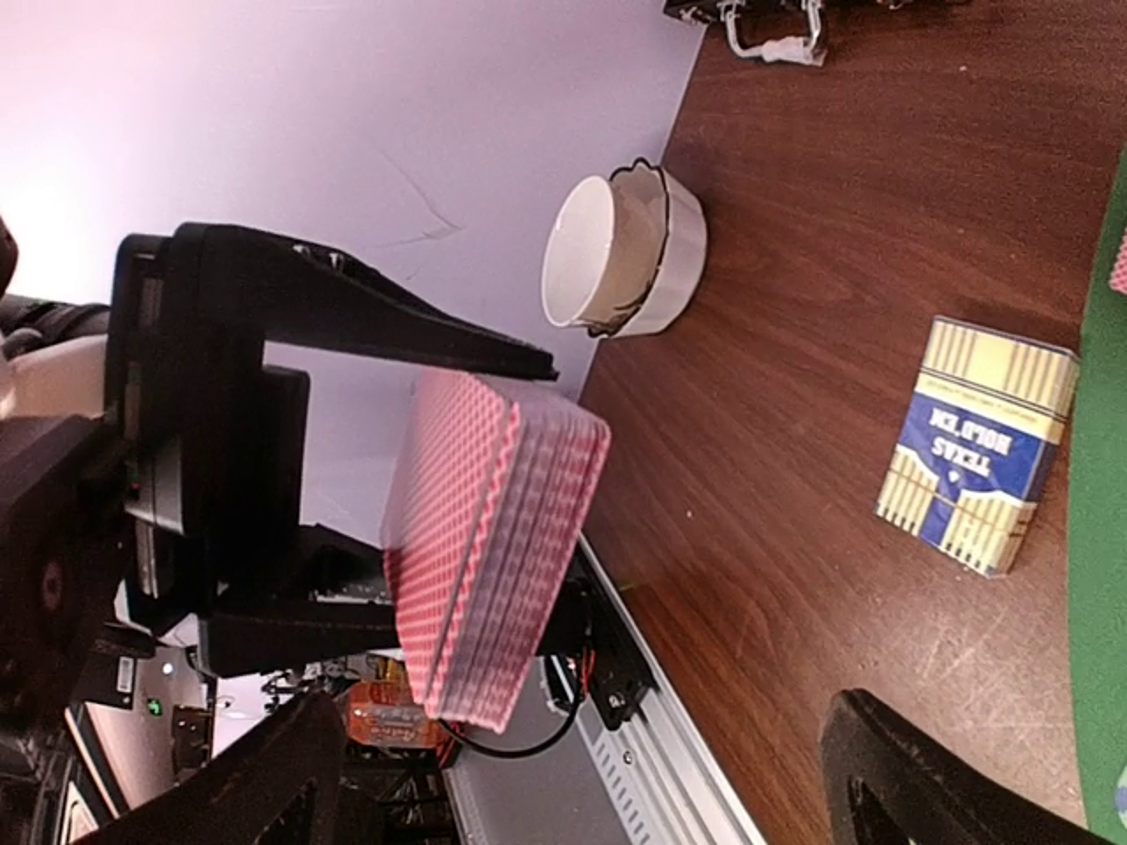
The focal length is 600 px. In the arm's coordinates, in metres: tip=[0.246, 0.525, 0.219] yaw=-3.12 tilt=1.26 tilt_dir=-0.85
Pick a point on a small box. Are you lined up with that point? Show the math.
Small box: pixel (979, 439)
Where the gripper would land if lowered vertically: (1041, 638)
Error right in the picture ≈ -0.002 m
Error up in the picture ≈ 0.081 m
Picture right, in the arm's axes = (cos(yaw), sin(yaw)) = (cos(-3.12), sin(-3.12)) = (-1.000, -0.022)
Picture up, in the arm's axes = (-sin(yaw), cos(yaw)) = (0.022, -1.000)
Move = error right × picture right + error up × picture up = -0.002 × (-1.000, -0.022) + 0.081 × (0.022, -1.000) = (0.004, -0.081) m
New position = tip + move = (0.246, 0.525) + (0.004, -0.081) = (0.250, 0.444) m
Length of the move = √(0.004² + (-0.081)²) = 0.081 m
Lined up (within 0.02 m)? 0.081 ≥ 0.02, so no
